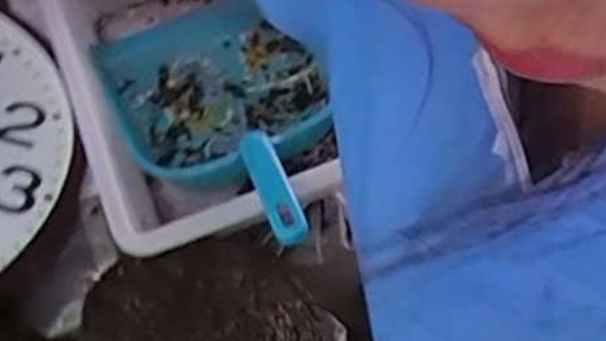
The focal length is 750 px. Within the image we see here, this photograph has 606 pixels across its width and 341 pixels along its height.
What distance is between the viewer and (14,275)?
0.66 metres

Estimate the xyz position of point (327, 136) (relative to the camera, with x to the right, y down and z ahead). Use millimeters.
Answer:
(25, -34, 764)

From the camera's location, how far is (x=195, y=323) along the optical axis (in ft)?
2.08

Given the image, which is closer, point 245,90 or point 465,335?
point 465,335

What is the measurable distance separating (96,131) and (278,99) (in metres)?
0.19

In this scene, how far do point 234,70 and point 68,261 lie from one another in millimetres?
268

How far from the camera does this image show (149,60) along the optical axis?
0.81 meters

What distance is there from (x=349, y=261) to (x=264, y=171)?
0.632ft

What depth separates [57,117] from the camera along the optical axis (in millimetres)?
777

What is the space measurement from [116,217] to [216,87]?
7.21 inches

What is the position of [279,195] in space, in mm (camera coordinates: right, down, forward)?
(-18, 19, 577)

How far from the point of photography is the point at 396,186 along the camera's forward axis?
34.0 cm

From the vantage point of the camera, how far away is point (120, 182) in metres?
0.75

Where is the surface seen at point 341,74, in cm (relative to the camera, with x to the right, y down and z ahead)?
(2.2, -5.3, 41.8)

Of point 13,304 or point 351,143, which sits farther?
point 13,304

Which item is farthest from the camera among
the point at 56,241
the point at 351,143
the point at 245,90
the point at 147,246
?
the point at 245,90

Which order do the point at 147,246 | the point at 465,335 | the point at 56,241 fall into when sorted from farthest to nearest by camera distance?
1. the point at 56,241
2. the point at 147,246
3. the point at 465,335

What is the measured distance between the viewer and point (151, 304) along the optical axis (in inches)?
25.20

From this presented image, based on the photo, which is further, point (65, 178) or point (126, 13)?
point (126, 13)

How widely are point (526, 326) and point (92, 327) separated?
1.458ft

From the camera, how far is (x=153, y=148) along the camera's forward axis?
78.1 centimetres

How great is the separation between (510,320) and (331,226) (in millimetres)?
495

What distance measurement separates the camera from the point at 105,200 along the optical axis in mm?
737
